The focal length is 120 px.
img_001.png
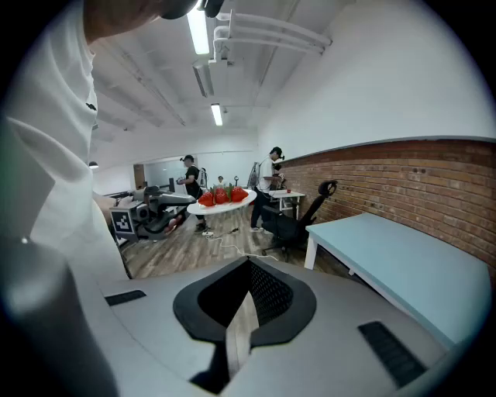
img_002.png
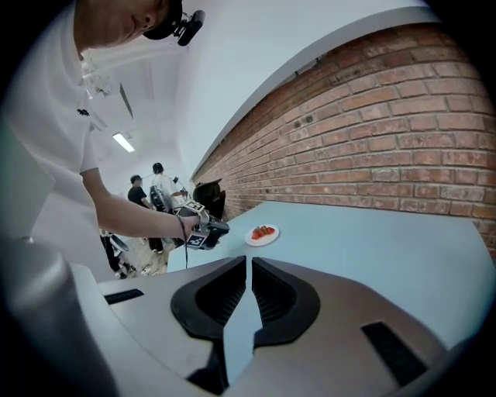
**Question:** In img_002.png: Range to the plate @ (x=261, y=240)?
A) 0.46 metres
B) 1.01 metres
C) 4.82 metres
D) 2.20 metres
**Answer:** A

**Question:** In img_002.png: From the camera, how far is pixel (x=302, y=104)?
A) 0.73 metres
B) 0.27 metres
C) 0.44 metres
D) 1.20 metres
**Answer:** C

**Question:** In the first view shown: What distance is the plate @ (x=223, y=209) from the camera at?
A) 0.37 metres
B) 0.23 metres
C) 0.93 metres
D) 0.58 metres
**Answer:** B

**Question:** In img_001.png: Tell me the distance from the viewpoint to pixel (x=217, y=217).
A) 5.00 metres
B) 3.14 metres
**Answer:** B

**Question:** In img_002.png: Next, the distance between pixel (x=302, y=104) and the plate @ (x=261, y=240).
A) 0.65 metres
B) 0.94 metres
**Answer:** A

